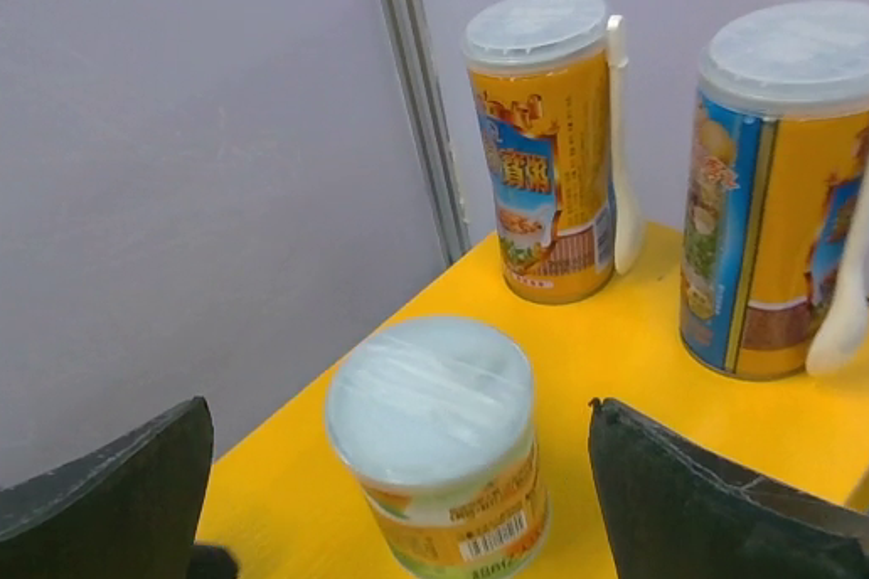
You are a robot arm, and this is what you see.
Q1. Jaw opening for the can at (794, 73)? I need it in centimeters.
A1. Just about 5.9 cm.

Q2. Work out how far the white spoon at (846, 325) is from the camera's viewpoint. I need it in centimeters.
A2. Depth: 25.8 cm.

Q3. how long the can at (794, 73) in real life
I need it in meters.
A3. 0.153 m.

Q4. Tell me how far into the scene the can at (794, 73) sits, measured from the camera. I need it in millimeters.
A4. 211 mm.

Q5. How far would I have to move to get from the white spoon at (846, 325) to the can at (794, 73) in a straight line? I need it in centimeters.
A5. 10.6 cm or so.

